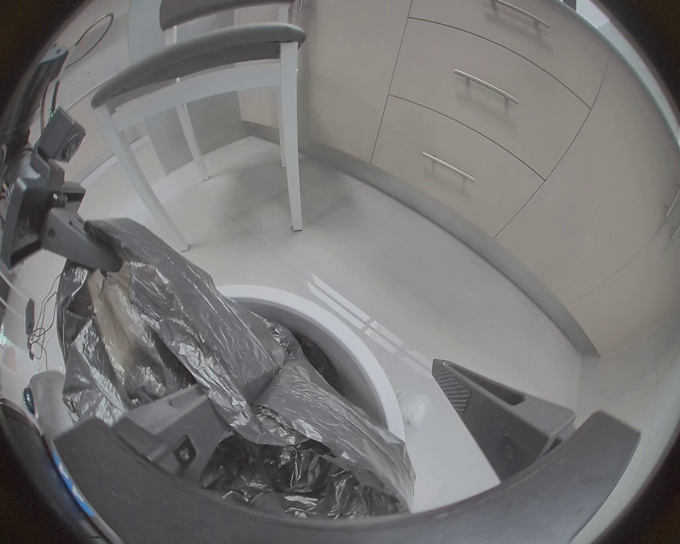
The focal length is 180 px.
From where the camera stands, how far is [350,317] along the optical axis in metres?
0.385

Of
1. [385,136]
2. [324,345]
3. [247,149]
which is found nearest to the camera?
[324,345]

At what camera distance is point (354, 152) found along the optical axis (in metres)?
0.546

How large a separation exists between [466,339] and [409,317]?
16.7cm

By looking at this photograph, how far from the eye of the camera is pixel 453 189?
0.434 m

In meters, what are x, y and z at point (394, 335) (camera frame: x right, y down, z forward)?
(0.115, 0.136, 0.373)

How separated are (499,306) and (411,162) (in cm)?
50.6

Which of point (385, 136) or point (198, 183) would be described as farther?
point (198, 183)

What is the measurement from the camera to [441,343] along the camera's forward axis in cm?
37.4

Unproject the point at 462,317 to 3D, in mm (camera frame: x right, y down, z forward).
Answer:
(314, 116, 414)

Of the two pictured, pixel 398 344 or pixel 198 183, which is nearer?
pixel 398 344

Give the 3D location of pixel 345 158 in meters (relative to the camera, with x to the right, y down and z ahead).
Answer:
(0.017, -0.432, 0.626)

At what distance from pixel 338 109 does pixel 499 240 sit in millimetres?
632

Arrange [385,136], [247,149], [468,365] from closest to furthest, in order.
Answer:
[468,365]
[385,136]
[247,149]

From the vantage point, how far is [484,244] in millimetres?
508

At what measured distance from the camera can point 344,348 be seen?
0.126 metres

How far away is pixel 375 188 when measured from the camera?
64.9 cm

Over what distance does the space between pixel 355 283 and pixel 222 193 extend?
21.88 inches

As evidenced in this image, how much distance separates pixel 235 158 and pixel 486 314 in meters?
1.124

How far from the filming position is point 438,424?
11.01 inches

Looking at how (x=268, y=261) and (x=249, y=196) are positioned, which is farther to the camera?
(x=249, y=196)

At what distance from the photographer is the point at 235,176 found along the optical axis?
23.82 inches

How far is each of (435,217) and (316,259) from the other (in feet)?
1.435
